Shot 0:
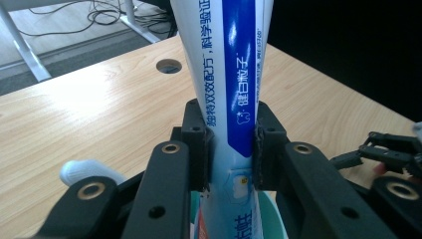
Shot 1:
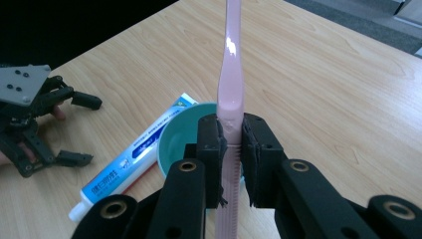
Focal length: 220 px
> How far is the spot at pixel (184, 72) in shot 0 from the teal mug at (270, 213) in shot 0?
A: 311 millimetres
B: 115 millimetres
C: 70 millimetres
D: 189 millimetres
A
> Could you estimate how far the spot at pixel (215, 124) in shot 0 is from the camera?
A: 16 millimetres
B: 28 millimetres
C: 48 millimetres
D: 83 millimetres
D
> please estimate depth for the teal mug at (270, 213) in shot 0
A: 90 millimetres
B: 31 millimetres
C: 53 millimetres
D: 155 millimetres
D
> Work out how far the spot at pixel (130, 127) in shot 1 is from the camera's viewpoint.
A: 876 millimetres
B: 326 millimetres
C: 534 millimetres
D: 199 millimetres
B
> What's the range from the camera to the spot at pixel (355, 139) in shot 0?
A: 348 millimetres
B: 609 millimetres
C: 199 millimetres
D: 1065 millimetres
A
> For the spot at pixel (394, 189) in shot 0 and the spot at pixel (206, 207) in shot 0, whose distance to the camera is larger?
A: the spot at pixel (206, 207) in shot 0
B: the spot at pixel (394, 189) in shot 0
A
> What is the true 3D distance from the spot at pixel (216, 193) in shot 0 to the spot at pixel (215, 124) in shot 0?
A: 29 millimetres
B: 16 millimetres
A
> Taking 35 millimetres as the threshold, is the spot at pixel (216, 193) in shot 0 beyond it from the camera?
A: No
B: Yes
B
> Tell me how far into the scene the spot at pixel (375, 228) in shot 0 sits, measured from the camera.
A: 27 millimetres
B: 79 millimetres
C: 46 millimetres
C
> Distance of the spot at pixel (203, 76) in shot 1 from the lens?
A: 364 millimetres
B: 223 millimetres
A
